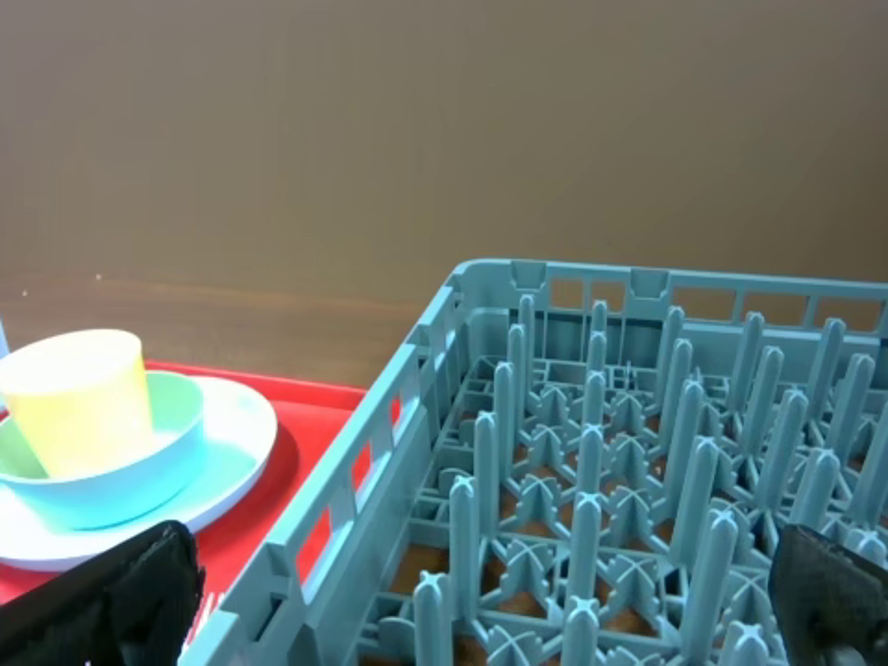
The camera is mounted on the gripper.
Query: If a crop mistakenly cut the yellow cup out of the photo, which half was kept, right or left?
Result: Right
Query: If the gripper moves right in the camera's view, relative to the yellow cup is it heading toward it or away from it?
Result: Away from it
